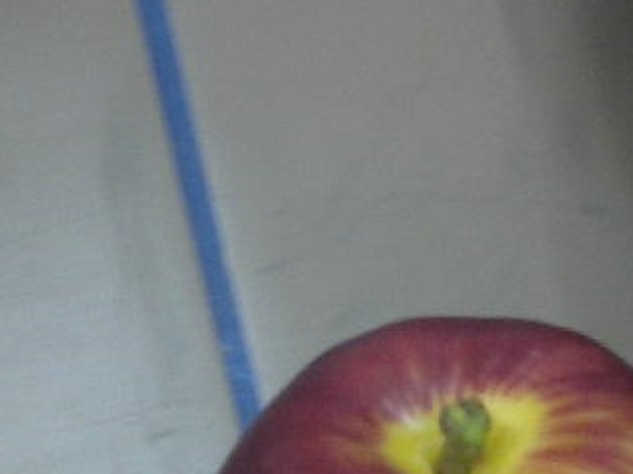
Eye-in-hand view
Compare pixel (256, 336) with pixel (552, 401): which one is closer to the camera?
pixel (552, 401)

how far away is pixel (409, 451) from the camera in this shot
0.129 m

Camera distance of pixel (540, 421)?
0.131 m

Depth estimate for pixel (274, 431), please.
0.137 m

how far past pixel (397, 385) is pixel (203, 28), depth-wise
0.164 m

